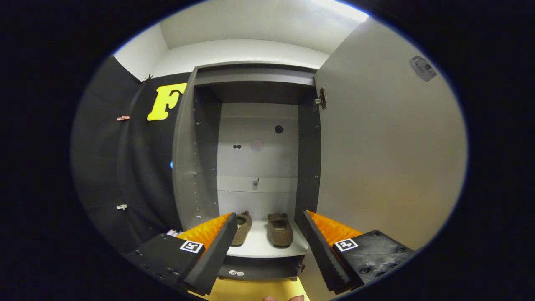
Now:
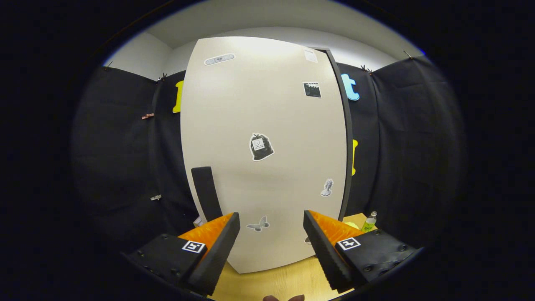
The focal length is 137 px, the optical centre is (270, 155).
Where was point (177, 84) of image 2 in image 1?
[158, 89]
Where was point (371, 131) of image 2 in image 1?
hidden
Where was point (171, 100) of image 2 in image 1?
[149, 105]
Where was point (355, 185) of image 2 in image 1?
hidden
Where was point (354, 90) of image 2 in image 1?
hidden
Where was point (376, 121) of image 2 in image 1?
hidden
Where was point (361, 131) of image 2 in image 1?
hidden
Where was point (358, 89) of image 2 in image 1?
hidden
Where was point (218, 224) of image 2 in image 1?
on the gripper
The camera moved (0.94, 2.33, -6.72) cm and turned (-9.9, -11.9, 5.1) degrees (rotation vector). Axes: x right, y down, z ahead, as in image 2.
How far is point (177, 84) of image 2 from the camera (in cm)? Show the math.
Match in image 1: (158, 89)
Lens distortion: too large to triangulate
Estimated depth ≈ 71.2 cm
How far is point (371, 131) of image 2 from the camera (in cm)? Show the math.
Match in image 1: hidden, so can't triangulate
Estimated depth ≈ 87.7 cm
